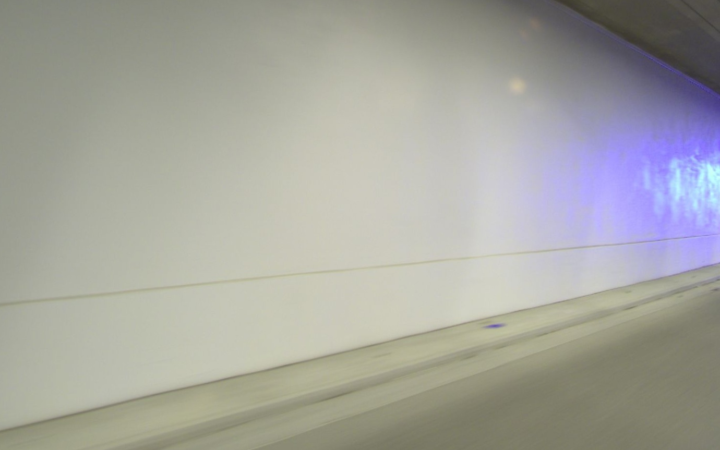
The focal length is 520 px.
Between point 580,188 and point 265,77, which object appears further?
point 580,188

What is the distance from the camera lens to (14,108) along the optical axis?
3.23 meters

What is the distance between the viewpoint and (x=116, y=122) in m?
3.60

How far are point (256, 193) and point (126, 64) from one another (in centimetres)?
136

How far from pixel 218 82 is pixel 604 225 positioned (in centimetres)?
711

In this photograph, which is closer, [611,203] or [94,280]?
[94,280]

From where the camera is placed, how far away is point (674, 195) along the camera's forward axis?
35.9 ft

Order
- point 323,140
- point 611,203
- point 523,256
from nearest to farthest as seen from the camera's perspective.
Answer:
point 323,140 < point 523,256 < point 611,203

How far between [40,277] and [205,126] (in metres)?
1.52

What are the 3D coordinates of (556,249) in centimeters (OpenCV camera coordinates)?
(290, 34, 764)

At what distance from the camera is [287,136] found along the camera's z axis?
454 cm

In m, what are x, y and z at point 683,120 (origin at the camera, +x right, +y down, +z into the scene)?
(7.06, -2.20, 11.22)

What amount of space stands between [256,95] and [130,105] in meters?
1.04

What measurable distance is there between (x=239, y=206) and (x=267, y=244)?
416mm

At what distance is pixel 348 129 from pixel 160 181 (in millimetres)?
1896

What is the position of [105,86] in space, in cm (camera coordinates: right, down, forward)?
(-176, -92, 355)

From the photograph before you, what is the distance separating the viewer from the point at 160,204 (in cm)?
383

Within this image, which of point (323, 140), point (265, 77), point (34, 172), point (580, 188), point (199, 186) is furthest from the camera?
point (580, 188)

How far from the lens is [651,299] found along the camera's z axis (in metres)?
8.43

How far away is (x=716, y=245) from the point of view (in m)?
13.1

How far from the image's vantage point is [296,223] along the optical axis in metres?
4.66

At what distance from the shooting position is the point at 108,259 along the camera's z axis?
3.65 m

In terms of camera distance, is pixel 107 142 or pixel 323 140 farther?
pixel 323 140
